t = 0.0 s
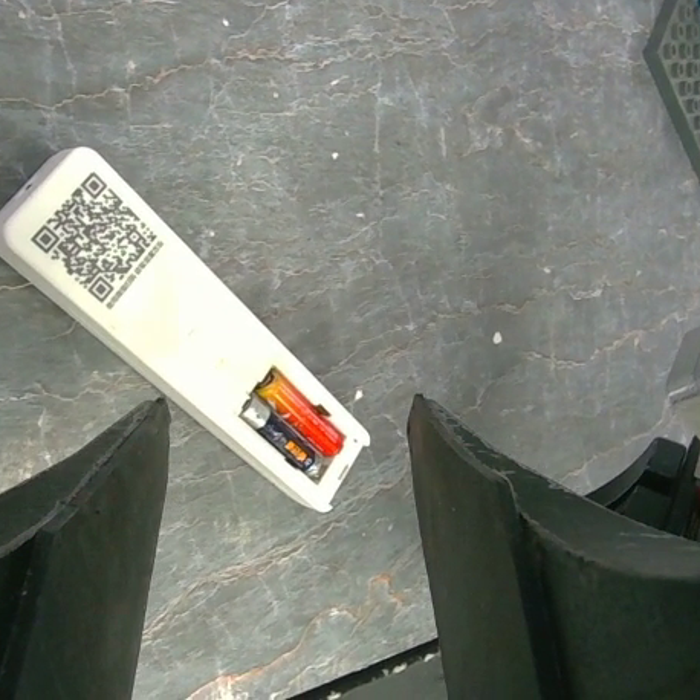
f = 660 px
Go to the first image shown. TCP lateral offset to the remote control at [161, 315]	left: 0.037 meters
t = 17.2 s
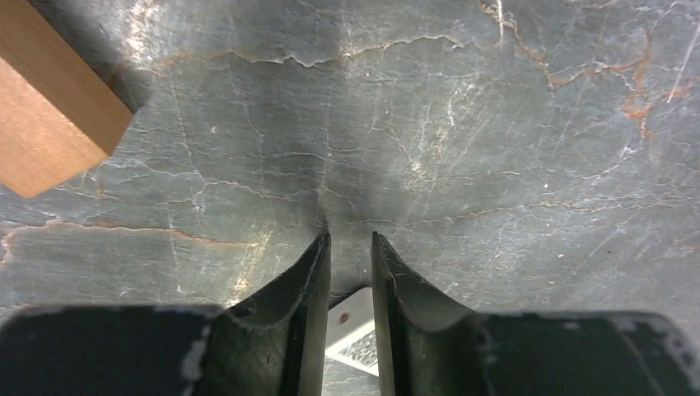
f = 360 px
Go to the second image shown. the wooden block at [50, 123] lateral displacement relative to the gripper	left: 0.065 meters
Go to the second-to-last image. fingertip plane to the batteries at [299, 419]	0.044 meters
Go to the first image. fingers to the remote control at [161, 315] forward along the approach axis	0.046 meters
